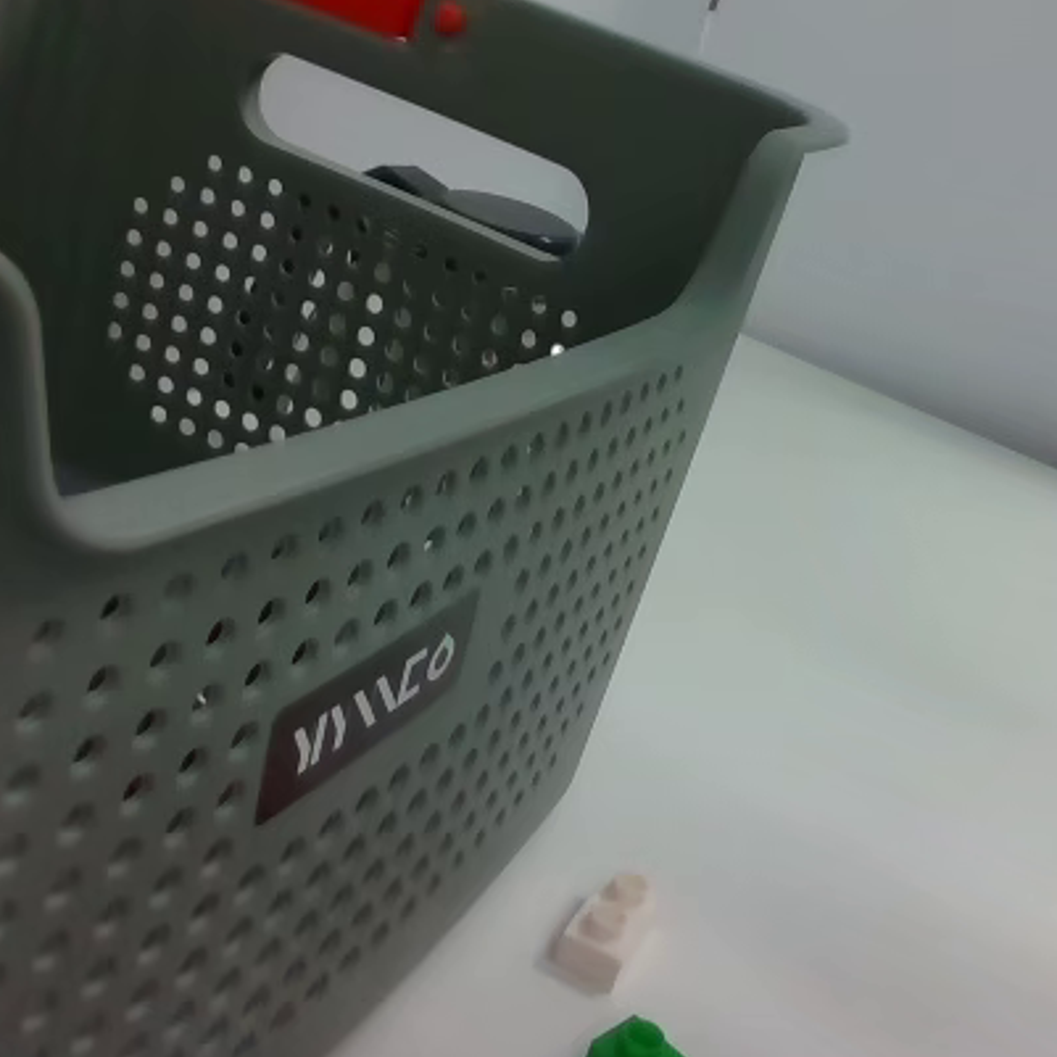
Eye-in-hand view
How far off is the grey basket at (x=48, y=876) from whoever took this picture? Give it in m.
0.204 meters
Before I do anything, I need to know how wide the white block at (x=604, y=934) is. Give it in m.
0.016 meters
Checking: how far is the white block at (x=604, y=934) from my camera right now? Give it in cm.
37.3 centimeters
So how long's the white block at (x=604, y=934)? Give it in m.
0.031 meters
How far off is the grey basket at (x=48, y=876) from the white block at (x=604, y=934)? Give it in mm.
192 millimeters
